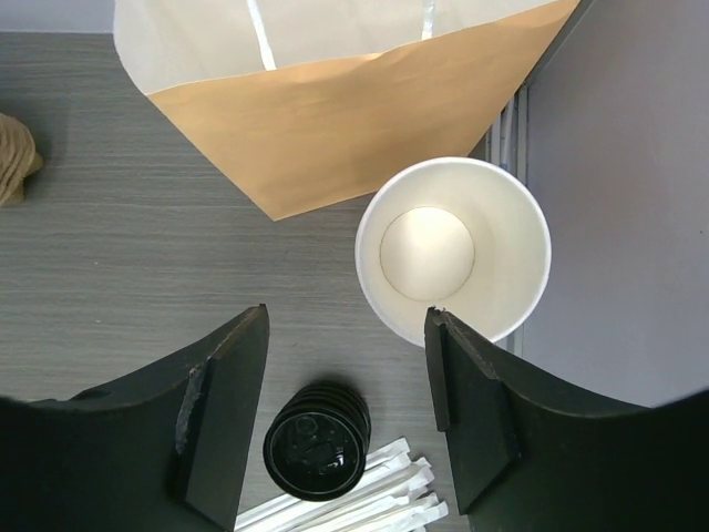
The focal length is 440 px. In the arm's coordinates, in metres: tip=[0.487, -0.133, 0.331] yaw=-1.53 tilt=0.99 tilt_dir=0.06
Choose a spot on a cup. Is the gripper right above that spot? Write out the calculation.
Cup: pixel (491, 255)
Where the gripper would land: (362, 317)
Error right in the picture ~ 0.075 m
Error up in the picture ~ 0.035 m
Picture right, in the arm's axes = (cos(yaw), sin(yaw)) = (cos(-1.53), sin(-1.53)) = (0.041, -0.999)
Picture up, in the arm's axes = (-sin(yaw), cos(yaw)) = (0.999, 0.041)
Move = error right * picture right + error up * picture up = 0.075 * (0.041, -0.999) + 0.035 * (0.999, 0.041) = (0.038, -0.073) m
Goal = tip + move = (0.487, -0.133) + (0.038, -0.073) = (0.525, -0.206) m
Length of the move = sqrt(0.038**2 + (-0.073)**2) = 0.082 m
Lined up (within 0.02 m)? 0.082 >= 0.02, so no
